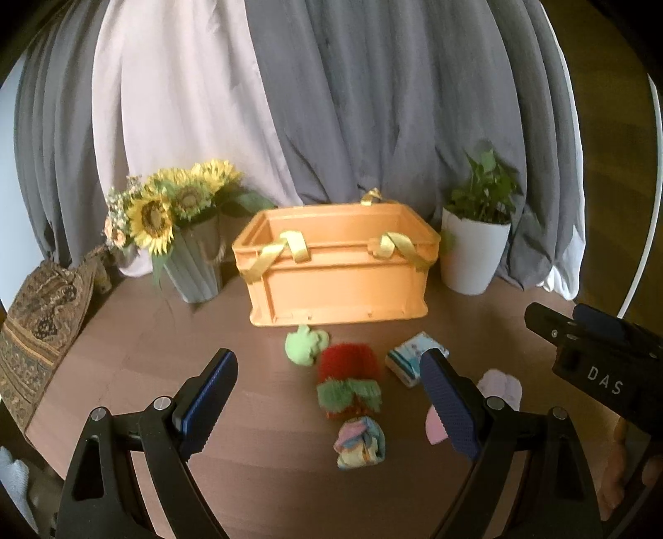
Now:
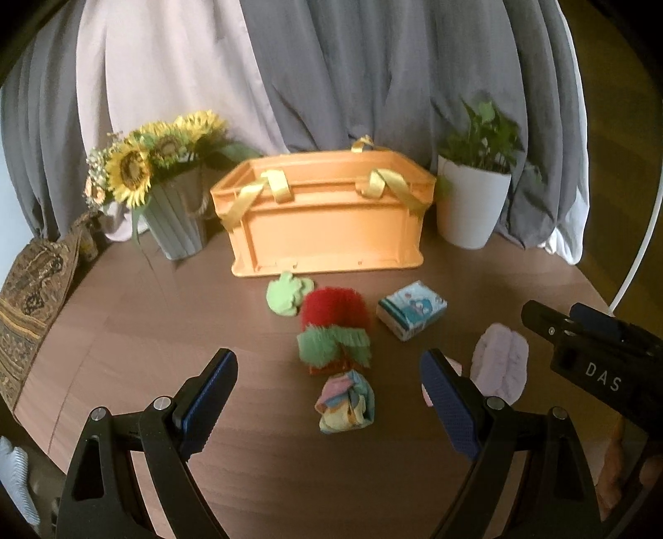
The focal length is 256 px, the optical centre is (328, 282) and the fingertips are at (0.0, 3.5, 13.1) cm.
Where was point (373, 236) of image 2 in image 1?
[382, 291]
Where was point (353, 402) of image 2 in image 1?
[367, 443]
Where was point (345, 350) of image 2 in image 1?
[359, 399]
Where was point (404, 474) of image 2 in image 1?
[411, 501]
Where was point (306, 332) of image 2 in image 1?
[325, 384]
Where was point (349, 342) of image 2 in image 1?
[363, 393]
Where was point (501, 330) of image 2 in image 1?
[497, 375]
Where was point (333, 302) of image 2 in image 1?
[349, 358]
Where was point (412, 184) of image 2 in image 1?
[419, 245]
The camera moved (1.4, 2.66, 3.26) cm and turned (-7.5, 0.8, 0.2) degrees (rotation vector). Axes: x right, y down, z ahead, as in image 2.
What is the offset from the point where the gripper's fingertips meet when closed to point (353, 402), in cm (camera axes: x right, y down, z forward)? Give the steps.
Same point in image 1: (367, 443)
Lens distortion: too large to triangulate
Estimated depth ≈ 18.5 cm
Right of the camera ≈ 2.0 cm
Down from the camera ≈ 9.5 cm
From the fingertips = (right, down, depth) − fingertips = (2.0, 9.5, 18.5) − (0.0, 3.5, 13.1) = (2.0, 6.0, 5.4) cm
If I closed now, would that point be between the fingertips? no
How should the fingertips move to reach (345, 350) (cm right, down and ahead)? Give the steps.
Same point in image 1: (359, 399)
Lens distortion: too large to triangulate
Estimated depth ≈ 23.9 cm
Right of the camera ≈ 1.6 cm
Down from the camera ≈ 6.6 cm
From the fingertips = (right, down, depth) − fingertips = (1.6, 6.6, 23.9) − (0.0, 3.5, 13.1) = (1.6, 3.1, 10.8) cm
If I closed now, would that point be between the fingertips? no
